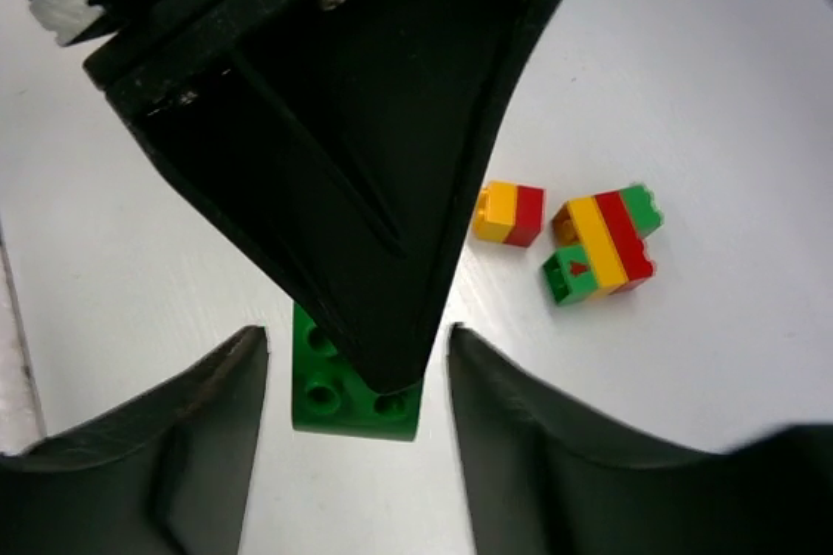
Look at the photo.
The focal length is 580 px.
From the camera's perspective, if the gripper moves sideways to knock the green brick at pixel (637, 197) aside, is the gripper side farthest from the green brick at pixel (637, 197) its left or right?
left
Suppose the picture is rotated 360 degrees. Which side of the gripper would the green lego at pixel (569, 275) then be on, right or left?
right
If the goal is to get the green lego at pixel (569, 275) farther from the photo's vertical midline, should I tap its left or right side?
left
In a 180-degree rotated copy of this photo, is the gripper to the right of the green brick at pixel (637, 197)?
yes
